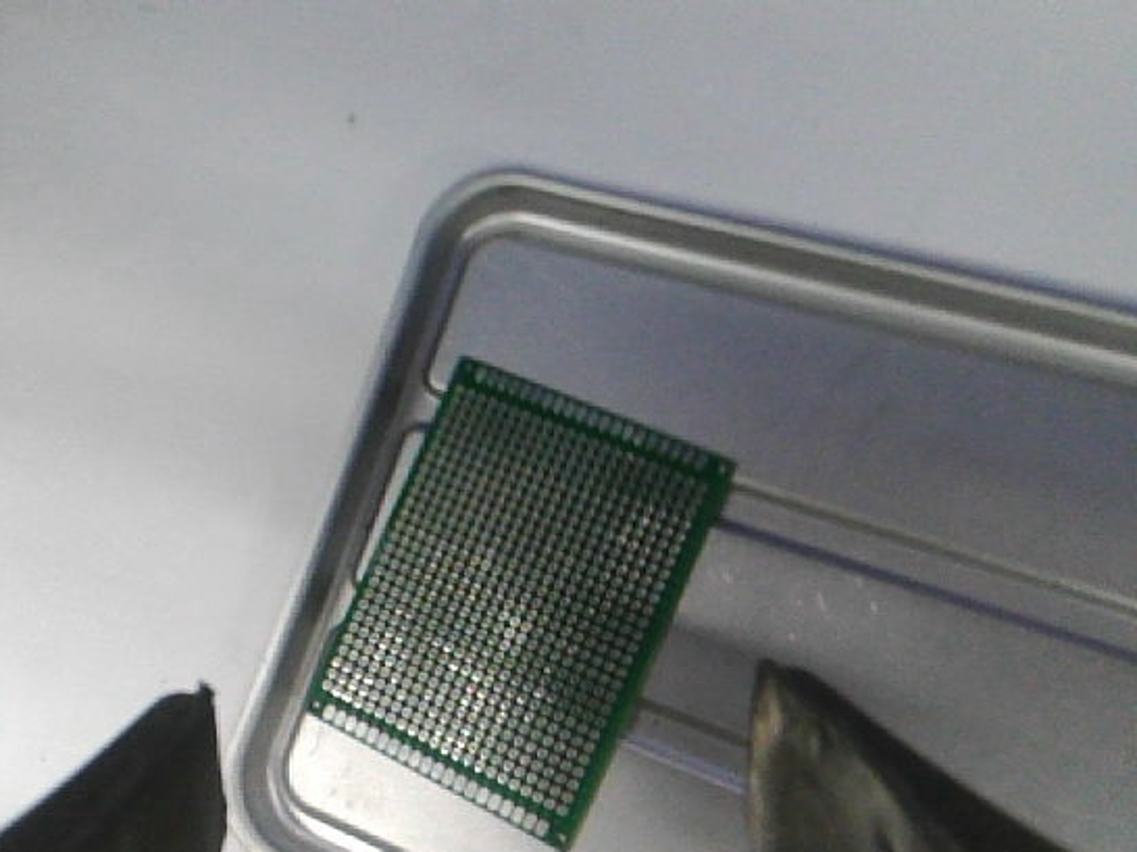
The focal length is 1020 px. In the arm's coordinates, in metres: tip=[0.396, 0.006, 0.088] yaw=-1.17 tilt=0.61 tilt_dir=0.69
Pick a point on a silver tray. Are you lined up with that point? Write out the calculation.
Silver tray: at (921, 542)
Going straight down, the gripper lands at: (576, 738)
Error right in the image ~ 0.064 m
Error up in the image ~ 0.034 m
Image right, in the arm's axes = (cos(yaw), sin(yaw)) = (cos(-1.17), sin(-1.17)) = (0.390, -0.921)
Image up, in the arm's axes = (-sin(yaw), cos(yaw)) = (0.921, 0.390)
Move = error right * image right + error up * image up = 0.064 * (0.390, -0.921) + 0.034 * (0.921, 0.390) = (0.056, -0.046) m
Target = tip + move = (0.396, 0.006) + (0.056, -0.046) = (0.452, -0.040) m
Distance to move = sqrt(0.056**2 + (-0.046)**2) = 0.072 m
Lined up (within 0.02 m)? 0.072 >= 0.02, so no
